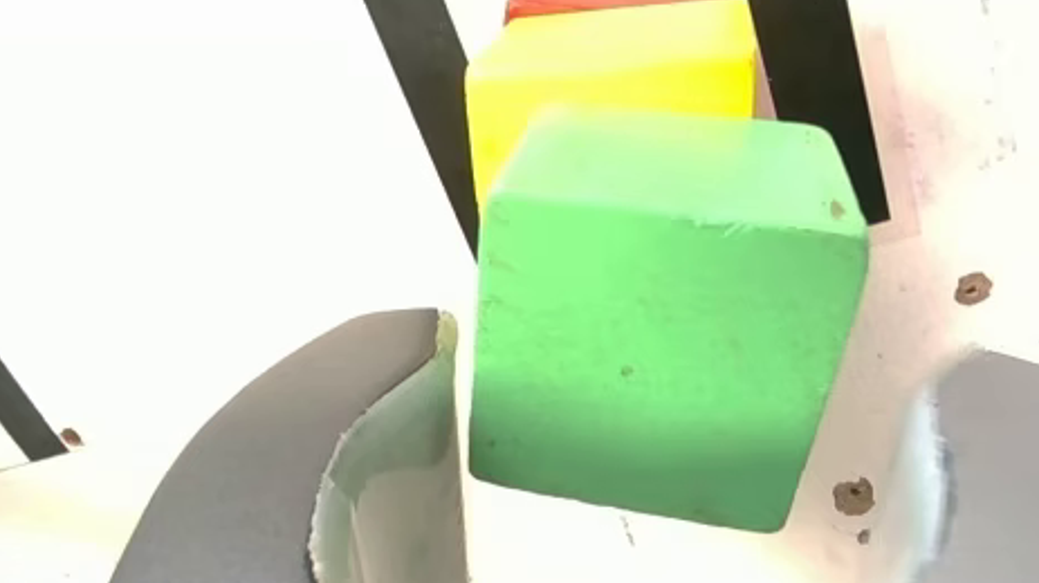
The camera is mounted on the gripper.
Picture-wise, does getting the black strip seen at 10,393 to the green cube seen at 672,258 require moving it down or up?
Answer:
up
Horizontally in the photo, is the path from the black strip to the yellow cube seen at 672,57 to the right or to the left?
Answer:
right
which direction does the black strip need to be dragged to reach the green cube seen at 672,258, right or left?
Answer:
right
Assess: is the green cube seen at 672,258 too wide for a finger spread of 0.08 m?
Answer:
no
Down or up: in the picture, where is the yellow cube seen at 672,57 compared with the green cube seen at 672,258?
Answer:
up
Judging by depth from the camera, is the green cube seen at 672,258 farther or closer than the black strip?
Answer:
closer
